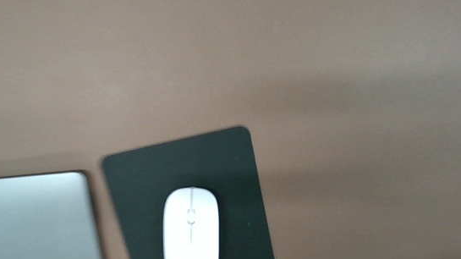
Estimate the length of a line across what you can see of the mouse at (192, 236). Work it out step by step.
Actual span ≈ 5.8 cm
Endpoints: (163, 236), (218, 236)
Span in the image = 218 - 163 = 55 px
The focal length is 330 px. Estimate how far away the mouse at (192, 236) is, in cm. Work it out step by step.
Distance from the camera = focal length * actual span / span in the image = 330 * 5.8 / 55 = 34.8 cm
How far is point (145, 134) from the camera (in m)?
0.341
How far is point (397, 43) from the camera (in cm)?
30.5
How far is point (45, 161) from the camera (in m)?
0.356
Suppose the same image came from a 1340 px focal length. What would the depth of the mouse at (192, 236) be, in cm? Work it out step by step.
Distance from the camera = focal length * actual span / span in the image = 1340 * 5.8 / 55 = 141.3 cm
